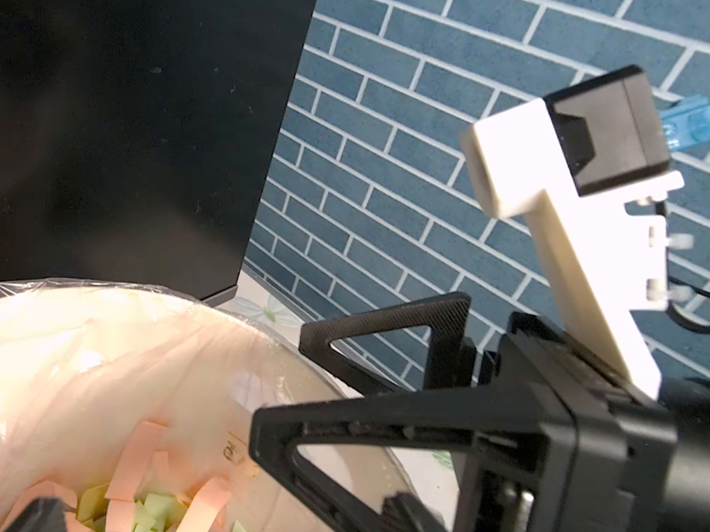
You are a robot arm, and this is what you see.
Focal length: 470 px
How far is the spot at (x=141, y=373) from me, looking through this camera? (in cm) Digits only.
24.2
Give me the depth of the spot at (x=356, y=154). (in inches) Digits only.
26.1
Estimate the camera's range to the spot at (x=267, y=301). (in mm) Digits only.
721
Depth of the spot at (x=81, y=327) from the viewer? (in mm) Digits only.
206
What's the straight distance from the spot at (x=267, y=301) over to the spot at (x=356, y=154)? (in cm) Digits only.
24.2
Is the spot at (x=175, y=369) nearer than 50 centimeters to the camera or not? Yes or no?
Yes
